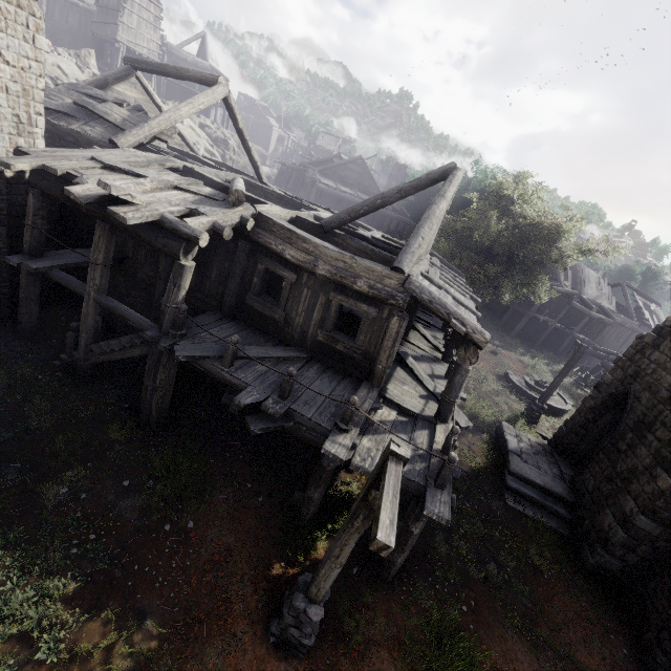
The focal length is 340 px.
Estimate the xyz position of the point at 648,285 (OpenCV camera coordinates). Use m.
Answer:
(62.27, -9.91, 66.75)

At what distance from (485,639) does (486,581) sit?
1.64m

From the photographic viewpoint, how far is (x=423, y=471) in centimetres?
713

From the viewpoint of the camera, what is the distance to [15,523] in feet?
19.8

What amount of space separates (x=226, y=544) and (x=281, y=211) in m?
9.01

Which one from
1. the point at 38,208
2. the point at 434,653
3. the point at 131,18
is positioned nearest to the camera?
the point at 434,653

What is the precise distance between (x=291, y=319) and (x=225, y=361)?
7.97 feet

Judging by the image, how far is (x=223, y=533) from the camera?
726cm

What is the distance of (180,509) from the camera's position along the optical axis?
752 cm

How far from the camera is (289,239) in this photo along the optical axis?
29.1 ft

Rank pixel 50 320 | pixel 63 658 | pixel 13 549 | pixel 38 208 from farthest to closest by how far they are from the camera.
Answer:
pixel 50 320, pixel 38 208, pixel 13 549, pixel 63 658

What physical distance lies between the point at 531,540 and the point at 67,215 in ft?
60.3

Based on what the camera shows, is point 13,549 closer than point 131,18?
Yes

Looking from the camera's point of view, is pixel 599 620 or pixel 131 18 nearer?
pixel 599 620

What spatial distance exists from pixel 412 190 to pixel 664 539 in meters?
12.4

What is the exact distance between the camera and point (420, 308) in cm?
1914

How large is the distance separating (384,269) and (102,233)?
22.2 ft

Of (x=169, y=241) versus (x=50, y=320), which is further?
(x=50, y=320)

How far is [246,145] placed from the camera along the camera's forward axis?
1500 centimetres

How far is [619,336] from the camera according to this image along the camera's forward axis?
108ft

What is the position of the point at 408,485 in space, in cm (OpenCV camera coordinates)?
(149, 308, 688)

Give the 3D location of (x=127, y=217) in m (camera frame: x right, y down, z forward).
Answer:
(-4.01, -2.27, 6.46)

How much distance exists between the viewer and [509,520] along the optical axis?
11141 millimetres
